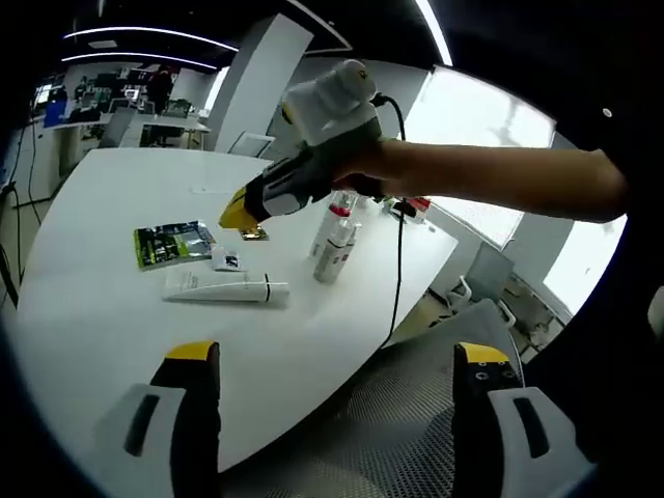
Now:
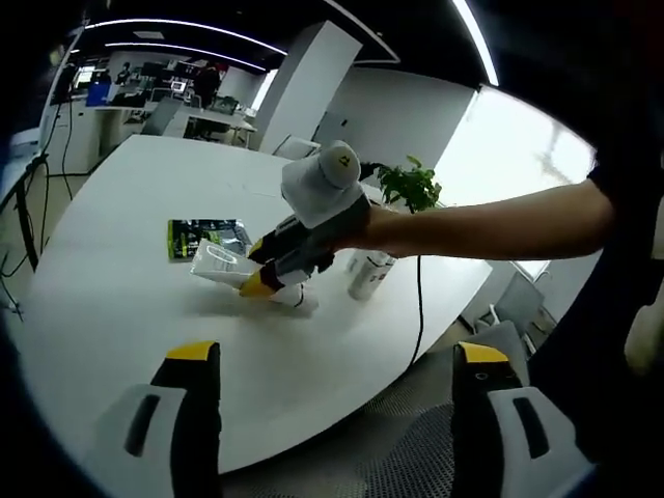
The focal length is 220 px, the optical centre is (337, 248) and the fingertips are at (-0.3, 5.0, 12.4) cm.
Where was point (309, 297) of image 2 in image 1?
[276, 288]
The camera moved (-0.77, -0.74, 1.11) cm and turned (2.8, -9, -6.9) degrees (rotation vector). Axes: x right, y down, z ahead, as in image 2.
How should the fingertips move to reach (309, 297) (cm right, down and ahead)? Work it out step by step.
Same point in image 1: (276, 288)
Lens distortion: small
Corrected for the turn = (276, 288) rotated by (-2.8, 9, 6.9) degrees = (307, 292)
Disparity in y = 292 - 297 = -5 px, too small to triangulate
Estimated depth ≈ 32.0 cm
Right of the camera = (x - centre x) × depth / focal length = (309 - 337) × 32.0 / 220 = -4.1 cm
Down from the camera = (y - centre y) × depth / focal length = (297 - 248) × 32.0 / 220 = 7.1 cm
Offset = (right, down, depth) - fingertips = (-4.1, 7.1, 32.0) - (-0.3, 5.0, 12.4) = (-3.8, 2.1, 19.6) cm
If I closed now, would that point be between the fingertips? no
